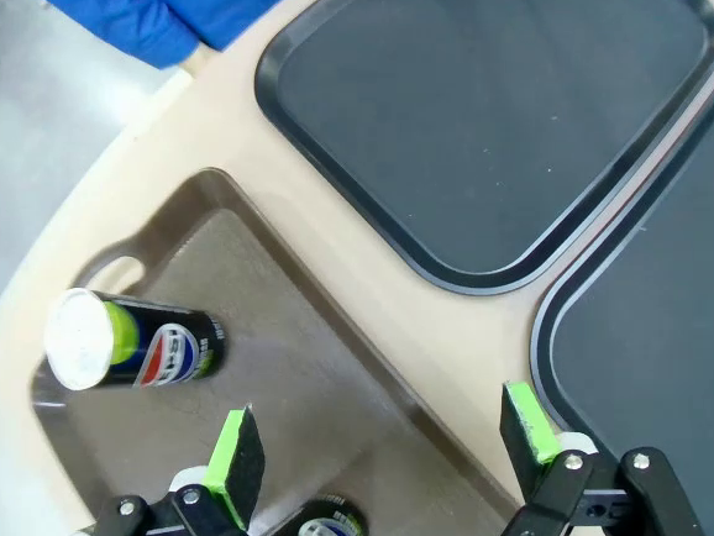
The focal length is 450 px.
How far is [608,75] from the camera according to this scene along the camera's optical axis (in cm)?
26.3

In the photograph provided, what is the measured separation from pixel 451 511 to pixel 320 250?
193 millimetres

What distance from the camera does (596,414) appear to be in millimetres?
241

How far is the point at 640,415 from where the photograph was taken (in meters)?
0.233

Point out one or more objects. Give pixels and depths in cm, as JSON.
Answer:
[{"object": "brown tray", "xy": [297, 360], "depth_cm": 28.8}]

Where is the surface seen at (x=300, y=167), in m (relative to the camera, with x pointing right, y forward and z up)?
(-0.039, 0.307, 0.071)

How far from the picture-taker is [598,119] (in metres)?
0.262

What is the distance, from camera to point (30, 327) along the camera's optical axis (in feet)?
1.175

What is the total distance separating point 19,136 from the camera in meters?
1.357

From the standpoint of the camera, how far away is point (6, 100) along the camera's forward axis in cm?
140.4

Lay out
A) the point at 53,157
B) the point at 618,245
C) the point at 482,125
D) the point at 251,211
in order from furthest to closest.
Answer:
the point at 53,157, the point at 251,211, the point at 482,125, the point at 618,245

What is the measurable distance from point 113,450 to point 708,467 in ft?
1.492

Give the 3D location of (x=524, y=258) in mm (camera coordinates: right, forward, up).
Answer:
(103, 263, 6)

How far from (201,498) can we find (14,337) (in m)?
0.409

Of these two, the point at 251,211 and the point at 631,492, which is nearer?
the point at 631,492

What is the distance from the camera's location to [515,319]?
262mm

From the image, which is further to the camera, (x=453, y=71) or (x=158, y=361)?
(x=453, y=71)

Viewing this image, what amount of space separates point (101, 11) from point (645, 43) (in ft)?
1.661
